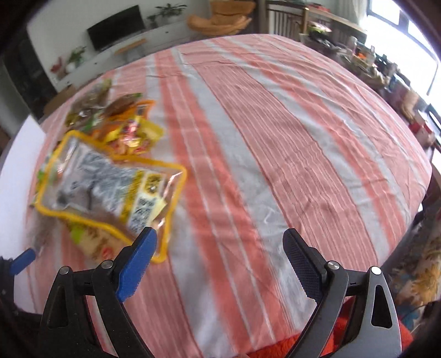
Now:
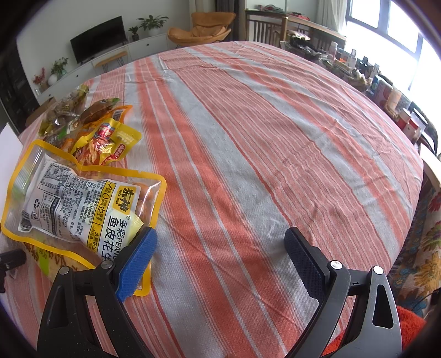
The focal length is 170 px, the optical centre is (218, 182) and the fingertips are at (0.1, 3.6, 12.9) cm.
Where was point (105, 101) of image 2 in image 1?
[129, 96]
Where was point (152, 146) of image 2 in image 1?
[173, 140]
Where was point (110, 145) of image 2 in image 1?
[136, 140]
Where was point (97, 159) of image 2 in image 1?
[126, 151]
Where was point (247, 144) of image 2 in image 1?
[256, 142]
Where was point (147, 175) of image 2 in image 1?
[171, 165]
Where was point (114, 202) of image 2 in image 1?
[144, 186]
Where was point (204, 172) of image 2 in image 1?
[216, 165]
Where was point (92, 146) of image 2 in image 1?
[121, 141]
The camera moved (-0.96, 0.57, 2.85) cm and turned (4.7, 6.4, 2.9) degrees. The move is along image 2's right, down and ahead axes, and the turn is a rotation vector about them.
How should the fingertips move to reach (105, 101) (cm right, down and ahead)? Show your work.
In image 1: (129, 96)
Lens distortion: too large to triangulate
Depth: about 20.0 cm
Right of the camera: about -17.4 cm
Down from the camera: about -12.6 cm
From the fingertips = (right, down, depth) - fingertips = (-17.4, -12.6, 20.0) - (0.1, 3.6, 12.9) = (-17.5, -16.2, 7.1) cm
Between the fingers? no
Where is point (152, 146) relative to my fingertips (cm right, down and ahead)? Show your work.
In image 1: (173, 140)
Lens distortion: small
Corrected for the turn = (173, 140) rotated by (-4.7, -6.4, -2.9) degrees = (151, 156)
Shift in y = 156 - 146 = 10 px
Pixels from centre = 156 - 182 = -26 px
Depth = (focal length * move down - pixels from centre * move ahead) / shift = (170 * 0.57 - (-26) * 2.85) / 10 = (96.9 - (-74.1)) / 10 = 171 / 10 = 17.1 cm
Right of the camera: about -7.1 cm
Down from the camera: about -3.9 cm
From the fingertips = (right, down, depth) - fingertips = (-7.1, -3.9, 17.1) - (0.1, 3.6, 12.9) = (-7.2, -7.5, 4.2) cm
Between the fingers? no
